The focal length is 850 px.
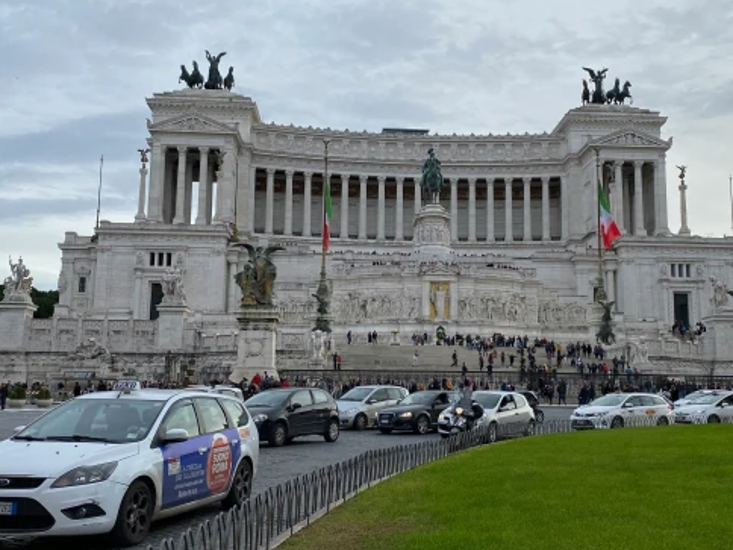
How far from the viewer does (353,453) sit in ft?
66.9

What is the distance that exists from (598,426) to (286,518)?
61.9 ft

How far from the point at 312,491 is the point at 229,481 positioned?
4.27 feet

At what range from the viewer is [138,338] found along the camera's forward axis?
2079 inches

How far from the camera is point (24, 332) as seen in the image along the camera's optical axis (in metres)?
52.8

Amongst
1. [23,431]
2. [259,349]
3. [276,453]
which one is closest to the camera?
[23,431]

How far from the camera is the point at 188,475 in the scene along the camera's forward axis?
11.2m

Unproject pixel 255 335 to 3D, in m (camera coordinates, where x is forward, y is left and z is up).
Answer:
(37.29, 4.83, -2.65)

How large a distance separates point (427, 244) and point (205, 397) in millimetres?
64520

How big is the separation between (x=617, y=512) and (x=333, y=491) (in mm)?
4379

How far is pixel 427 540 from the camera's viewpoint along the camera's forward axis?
29.5ft

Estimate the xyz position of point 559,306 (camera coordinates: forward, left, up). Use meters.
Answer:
(69.58, -16.00, -2.66)

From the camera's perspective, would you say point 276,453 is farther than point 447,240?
No

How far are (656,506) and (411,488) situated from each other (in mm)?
4015

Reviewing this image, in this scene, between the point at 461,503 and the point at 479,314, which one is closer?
the point at 461,503

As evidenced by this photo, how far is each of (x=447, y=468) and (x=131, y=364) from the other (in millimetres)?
37486

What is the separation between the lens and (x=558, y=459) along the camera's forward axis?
15.8m

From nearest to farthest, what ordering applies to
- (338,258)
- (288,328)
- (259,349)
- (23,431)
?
(23,431) < (259,349) < (288,328) < (338,258)

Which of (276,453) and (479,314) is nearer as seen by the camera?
(276,453)

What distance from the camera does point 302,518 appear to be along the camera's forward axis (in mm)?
11225

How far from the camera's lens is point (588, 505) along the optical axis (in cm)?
1058

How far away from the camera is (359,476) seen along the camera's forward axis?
14.1 meters

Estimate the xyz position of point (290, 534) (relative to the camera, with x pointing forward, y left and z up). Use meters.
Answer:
(10.19, 0.90, -3.08)
